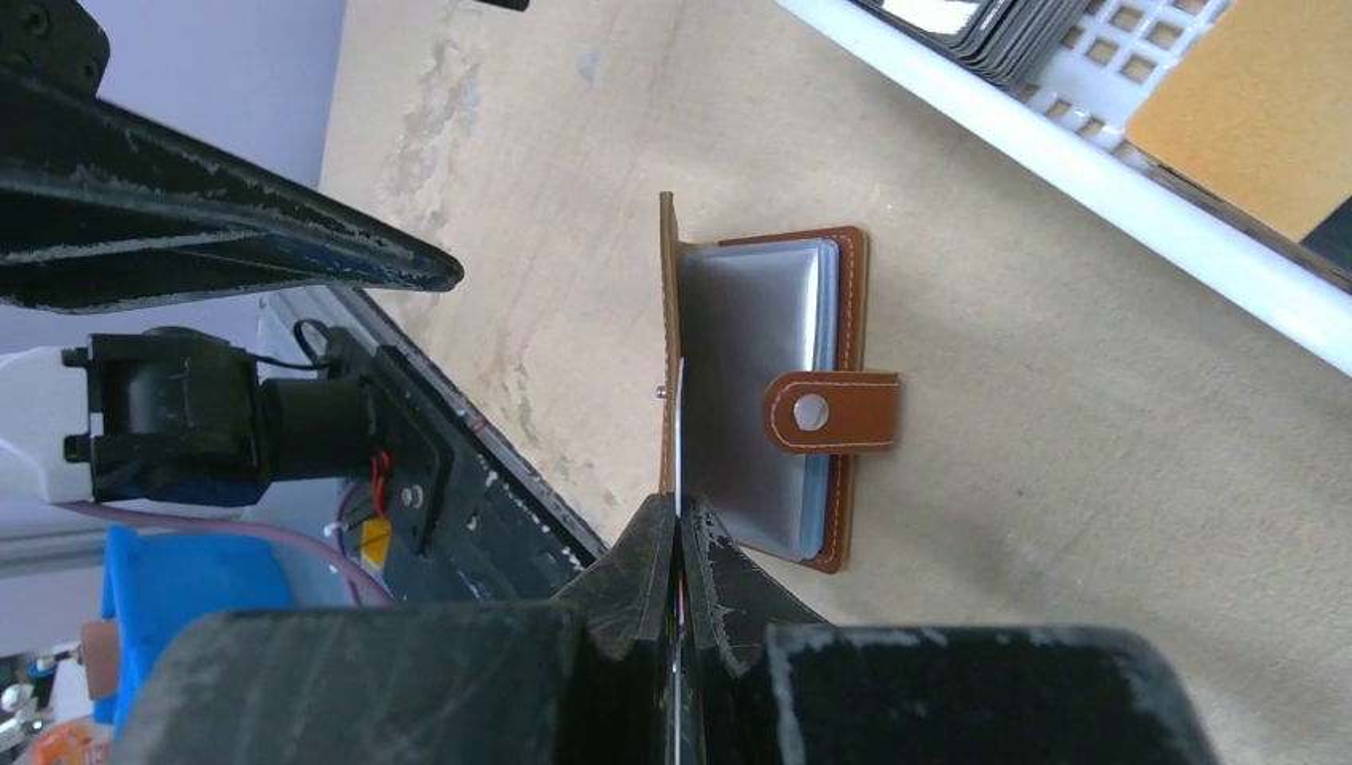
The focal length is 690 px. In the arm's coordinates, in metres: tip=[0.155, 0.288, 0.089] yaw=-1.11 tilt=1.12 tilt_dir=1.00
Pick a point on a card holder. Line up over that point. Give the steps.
Card holder: at (852, 394)
Going straight down, the gripper lands at: (877, 494)
Error right in the image ≈ 0.006 m, ignoring height (the point only appears left of the landing spot because of the viewpoint)
Error up in the image ≈ 0.028 m
Image right, in the arm's axes = (cos(yaw), sin(yaw)) = (cos(-1.11), sin(-1.11)) = (0.445, -0.896)
Image up, in the arm's axes = (-sin(yaw), cos(yaw)) = (0.896, 0.445)
Move = error right × image right + error up × image up = 0.006 × (0.445, -0.896) + 0.028 × (0.896, 0.445) = (0.028, 0.007) m
New position = tip + move = (0.155, 0.288) + (0.028, 0.007) = (0.183, 0.295) m
Length of the move = √(0.028² + 0.007²) = 0.029 m
Lined up to begin with (within 0.02 m)? 0.029 ≥ 0.02, so no
